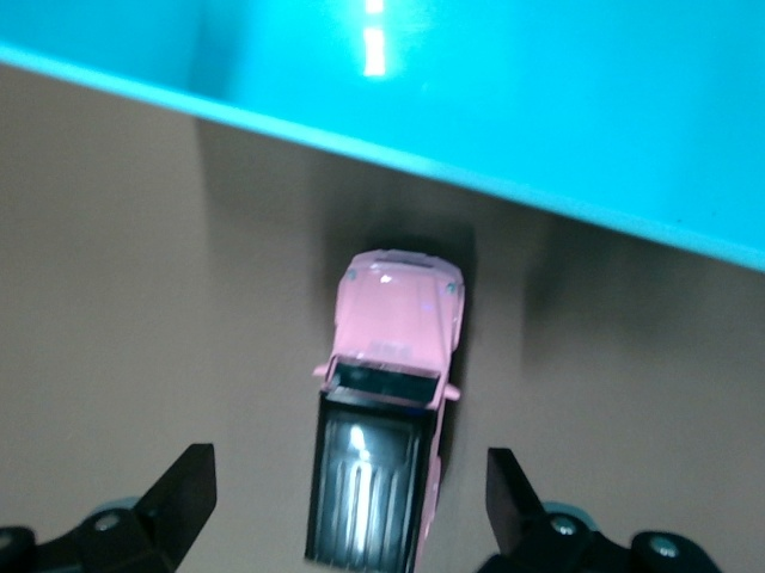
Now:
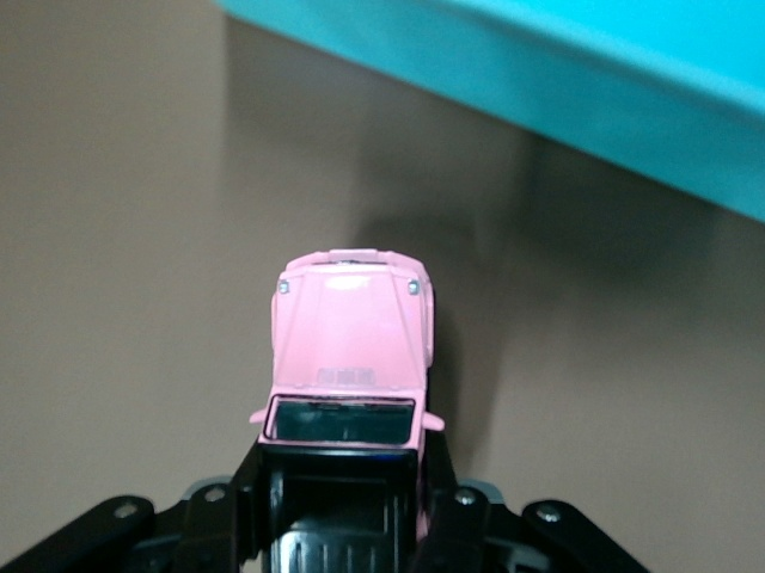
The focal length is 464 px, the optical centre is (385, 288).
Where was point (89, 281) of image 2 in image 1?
[102, 366]
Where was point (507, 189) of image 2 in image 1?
[473, 247]
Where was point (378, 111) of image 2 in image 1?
[346, 188]
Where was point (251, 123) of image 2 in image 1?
[232, 210]
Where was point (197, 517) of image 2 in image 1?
on the gripper
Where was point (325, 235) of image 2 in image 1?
[312, 306]
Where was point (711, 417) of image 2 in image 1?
[687, 437]
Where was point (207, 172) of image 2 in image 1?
[197, 258]
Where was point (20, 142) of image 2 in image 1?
[25, 247]
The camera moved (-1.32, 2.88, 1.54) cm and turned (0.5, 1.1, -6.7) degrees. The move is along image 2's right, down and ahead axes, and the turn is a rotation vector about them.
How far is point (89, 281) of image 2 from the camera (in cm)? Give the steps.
Match in image 1: (102, 366)
Lens distortion: small
Corrected for the turn = (102, 366) rotated by (-0.5, -1.1, 6.7) degrees = (82, 337)
Disparity in y = 337 − 281 = 56 px
Pixels from centre = 337 − 288 = 49 px
Depth = (focal length × move down − pixels from centre × move ahead) ÷ disparity = (464 × 2.88 − 49 × 1.54) ÷ 56 = (1336.32 − 75.46) ÷ 56 = 1260.86 ÷ 56 = 22.5 cm
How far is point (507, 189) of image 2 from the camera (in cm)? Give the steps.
Match in image 1: (473, 247)
Lens distortion: small
Corrected for the turn = (473, 247) rotated by (-0.5, -1.1, 6.7) degrees = (468, 261)
Disparity in y = 261 − 189 = 72 px
Pixels from centre = 261 − 288 = -27 px
Depth = (focal length × move down − pixels from centre × move ahead) ÷ disparity = (464 × 2.88 − (-27) × 1.54) ÷ 72 = (1336.32 − (-41.58)) ÷ 72 = 1377.9 ÷ 72 = 19.1 cm
